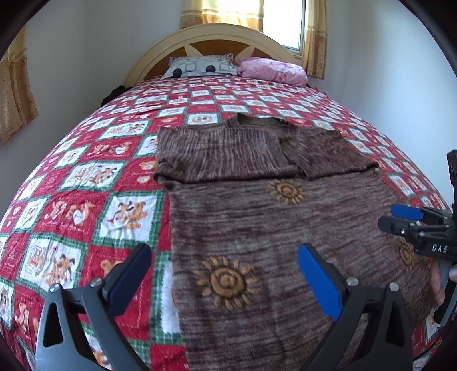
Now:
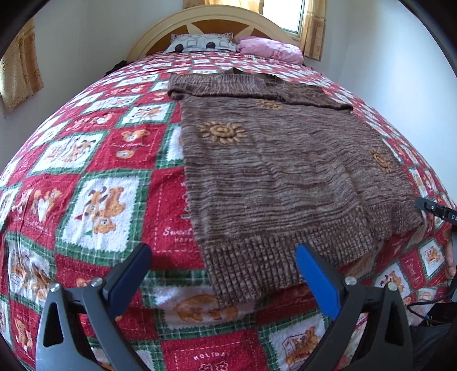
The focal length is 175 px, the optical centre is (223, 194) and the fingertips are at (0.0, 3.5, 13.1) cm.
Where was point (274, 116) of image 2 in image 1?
[295, 223]
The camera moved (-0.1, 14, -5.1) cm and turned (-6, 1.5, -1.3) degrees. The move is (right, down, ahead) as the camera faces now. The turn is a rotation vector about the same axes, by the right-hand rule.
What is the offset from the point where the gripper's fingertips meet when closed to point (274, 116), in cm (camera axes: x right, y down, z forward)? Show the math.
In image 1: (295, 223)
Lens distortion: too large to triangulate
Depth by eye: about 25.4 cm
Right of the camera: about 8.3 cm
Down from the camera: about -12.6 cm
Offset = (right, down, depth) - fingertips = (8.3, -12.6, 25.4) - (0.0, 3.5, 13.1) = (8.3, -16.1, 12.3) cm
If I closed now, would that point be between the fingertips? no
